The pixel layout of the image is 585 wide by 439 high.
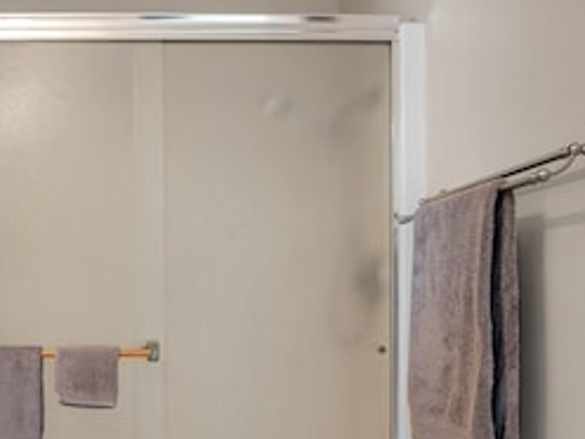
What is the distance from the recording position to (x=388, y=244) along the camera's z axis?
2.12 meters

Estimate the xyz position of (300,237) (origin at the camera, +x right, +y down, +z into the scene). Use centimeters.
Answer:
(1, 6, 209)

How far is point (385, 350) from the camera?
6.84 feet

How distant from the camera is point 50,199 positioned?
1.95 meters

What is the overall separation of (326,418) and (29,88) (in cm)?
132

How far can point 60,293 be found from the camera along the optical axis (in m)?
1.92

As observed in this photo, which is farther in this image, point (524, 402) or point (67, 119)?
point (67, 119)

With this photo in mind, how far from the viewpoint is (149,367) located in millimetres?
1954

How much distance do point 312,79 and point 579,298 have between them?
3.55ft

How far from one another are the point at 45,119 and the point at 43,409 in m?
0.86

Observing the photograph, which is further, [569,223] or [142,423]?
[142,423]

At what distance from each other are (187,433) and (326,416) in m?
0.42

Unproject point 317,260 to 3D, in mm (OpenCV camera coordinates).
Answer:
(61, 130, 2091)

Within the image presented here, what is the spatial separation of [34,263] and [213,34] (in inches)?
33.8

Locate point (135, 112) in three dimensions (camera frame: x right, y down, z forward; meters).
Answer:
(-0.48, -0.32, 2.04)

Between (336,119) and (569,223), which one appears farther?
(336,119)

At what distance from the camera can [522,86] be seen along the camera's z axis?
1584mm

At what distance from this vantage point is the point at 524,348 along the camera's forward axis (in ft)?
4.95

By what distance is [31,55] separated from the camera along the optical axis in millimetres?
1969

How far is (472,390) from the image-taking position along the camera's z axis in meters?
1.45

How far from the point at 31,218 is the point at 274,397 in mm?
902
